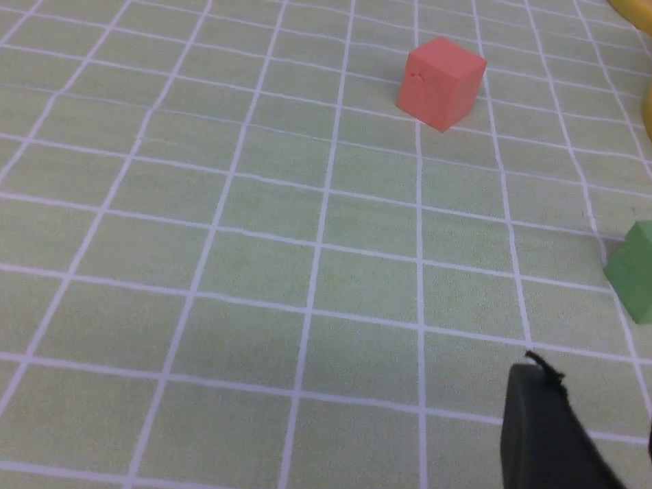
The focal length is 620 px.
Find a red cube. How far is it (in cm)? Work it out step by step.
Location: (440, 82)
Opposite edges: (421, 121), (458, 45)
Apparent size = √((458 - 421)² + (121 - 45)²) = 85 px
Actual size ≈ 4.8 cm
Depth = focal length × actual size / apparent size = 620 × 4.8 / 85 = 35.0 cm
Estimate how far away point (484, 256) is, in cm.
29.8
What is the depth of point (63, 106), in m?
0.308
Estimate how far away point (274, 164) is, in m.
0.312
